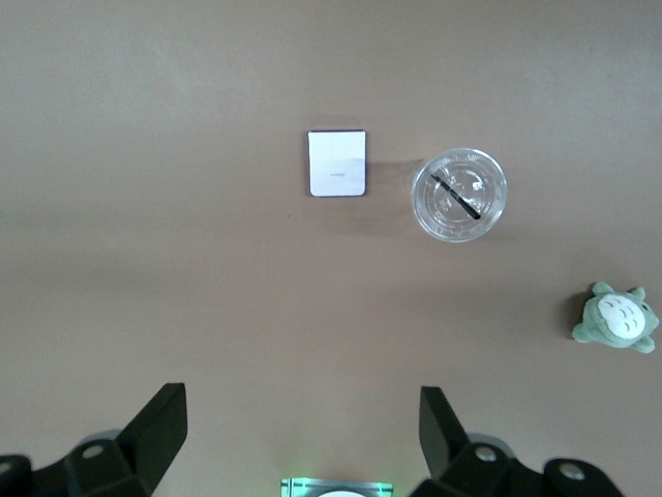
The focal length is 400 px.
Would the left-right distance between the grey-green plush toy at (619, 317) and the phone at (337, 164) start shrinking if the grey-green plush toy at (619, 317) rolled toward the left of the picture?
Answer:
yes
If a level laser beam moves downward across the image from its top, which of the phone at (337, 164) or the grey-green plush toy at (619, 317) does it cross first?
Answer:
the phone
To carry the phone at (337, 164) over to the grey-green plush toy at (619, 317), should the arm head toward the left side of the frame?
Answer:
no
Suppose the picture is drawn on a screen starting at its top row. Which shows up first, the phone at (337, 164) or the grey-green plush toy at (619, 317)?
Answer:
the phone
